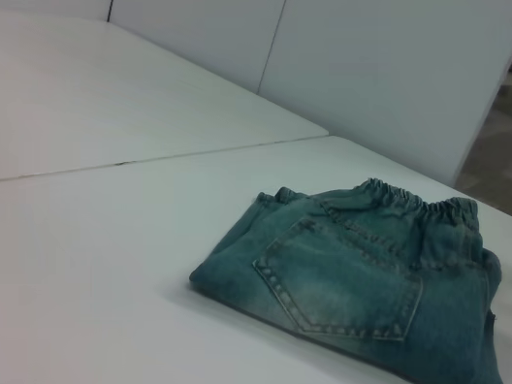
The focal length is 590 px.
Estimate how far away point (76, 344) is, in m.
0.352
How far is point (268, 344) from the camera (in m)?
0.406
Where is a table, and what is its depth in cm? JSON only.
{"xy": [83, 276], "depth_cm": 41.5}
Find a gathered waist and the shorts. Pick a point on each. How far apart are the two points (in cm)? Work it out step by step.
Gathered waist: at (412, 208), depth ≈ 59.0 cm
Shorts: at (364, 286), depth ≈ 46.4 cm
Gap across the image ≈ 9.1 cm
Depth gap = 59.0 - 46.4 = 12.6 cm
Distance = sqrt(gap across the image^2 + depth gap^2) = sqrt(9.1^2 + 12.6^2) = 15.5 cm
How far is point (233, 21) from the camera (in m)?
1.115
